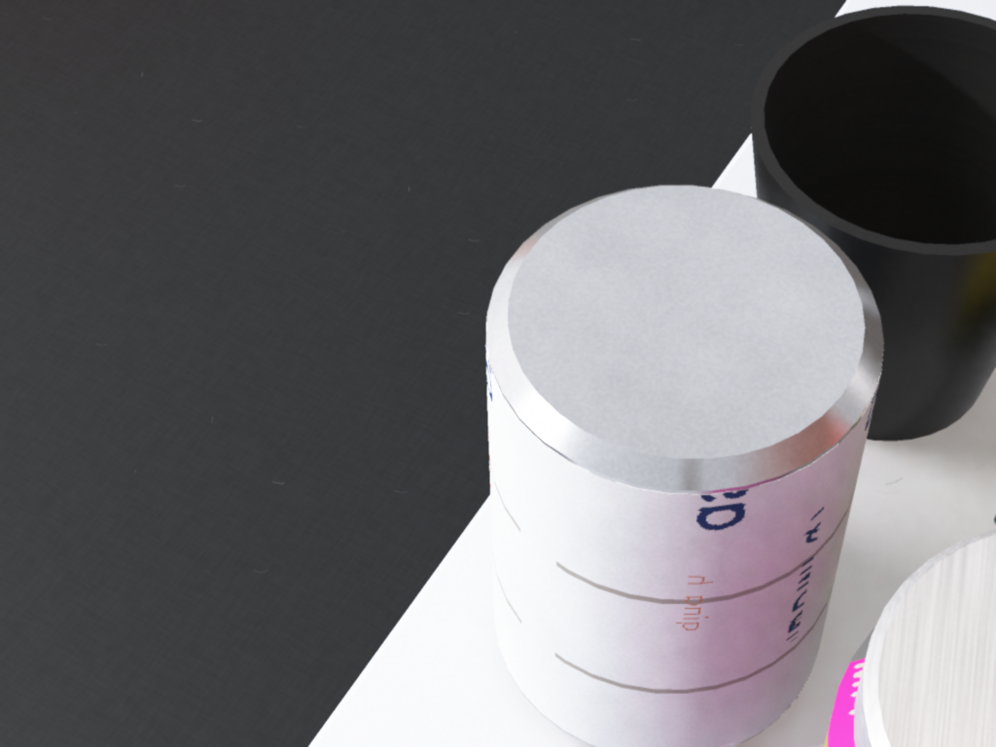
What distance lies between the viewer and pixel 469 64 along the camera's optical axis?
167.4cm

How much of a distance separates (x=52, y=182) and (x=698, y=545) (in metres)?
1.32

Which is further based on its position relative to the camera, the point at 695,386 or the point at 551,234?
the point at 551,234

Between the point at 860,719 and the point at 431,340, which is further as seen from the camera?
the point at 431,340

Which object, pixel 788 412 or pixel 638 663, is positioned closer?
pixel 788 412

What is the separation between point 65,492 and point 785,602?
42.76 inches

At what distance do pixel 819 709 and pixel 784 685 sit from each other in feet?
0.07

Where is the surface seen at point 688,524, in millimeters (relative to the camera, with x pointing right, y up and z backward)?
(34, -27, -347)

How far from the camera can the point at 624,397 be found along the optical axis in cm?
34.7

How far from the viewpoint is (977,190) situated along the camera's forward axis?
1.557 feet

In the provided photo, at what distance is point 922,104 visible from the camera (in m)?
0.47

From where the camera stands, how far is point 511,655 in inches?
16.70

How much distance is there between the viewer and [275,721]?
1.28 meters

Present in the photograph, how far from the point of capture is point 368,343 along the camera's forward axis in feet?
4.86

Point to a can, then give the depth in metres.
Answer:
[673, 460], 0.338 metres

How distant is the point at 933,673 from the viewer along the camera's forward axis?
0.29 m

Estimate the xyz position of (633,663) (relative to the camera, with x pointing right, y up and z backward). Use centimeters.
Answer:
(2.7, -5.8, -38.8)

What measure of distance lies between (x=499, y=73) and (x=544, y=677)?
4.250ft
